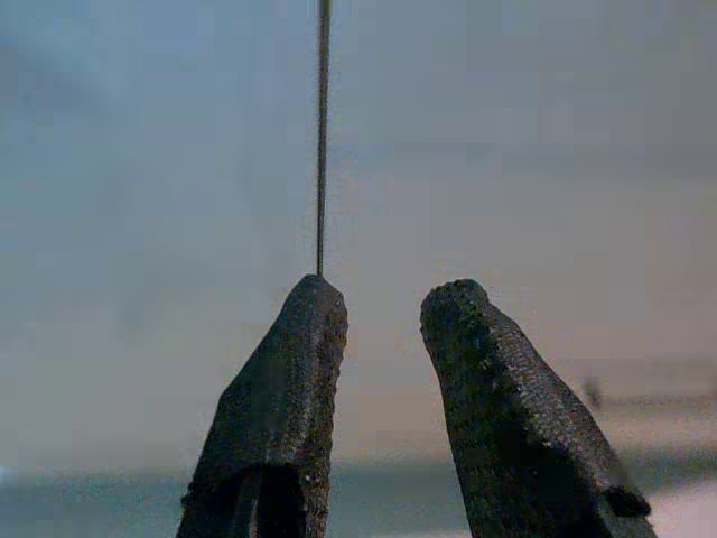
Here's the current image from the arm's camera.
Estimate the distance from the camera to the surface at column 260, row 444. Approx. 5.8cm
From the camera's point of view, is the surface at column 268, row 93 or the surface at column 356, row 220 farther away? The surface at column 356, row 220
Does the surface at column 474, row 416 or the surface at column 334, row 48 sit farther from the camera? The surface at column 334, row 48
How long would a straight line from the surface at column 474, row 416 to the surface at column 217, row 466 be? Approx. 4.1cm
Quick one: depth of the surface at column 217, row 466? Approx. 5.9cm
